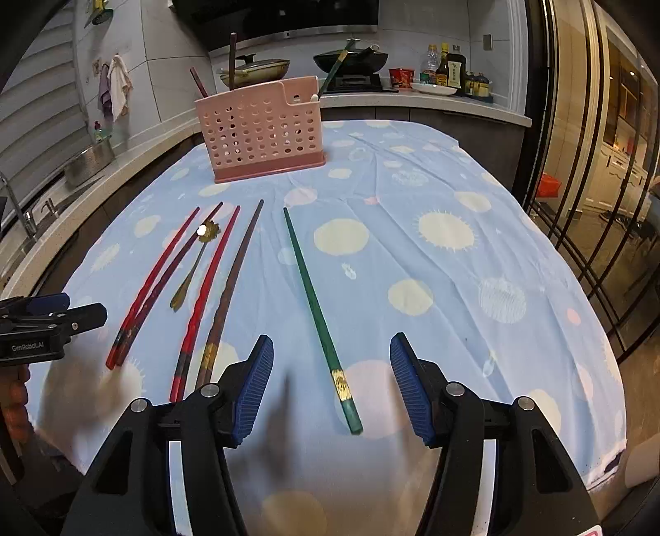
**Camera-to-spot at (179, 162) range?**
around 52.7 cm

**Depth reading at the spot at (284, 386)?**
around 14.5 cm

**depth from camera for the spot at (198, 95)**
around 92.3 cm

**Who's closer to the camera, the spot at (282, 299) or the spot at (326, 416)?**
the spot at (326, 416)

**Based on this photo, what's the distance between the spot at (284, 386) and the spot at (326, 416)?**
around 3.2 cm

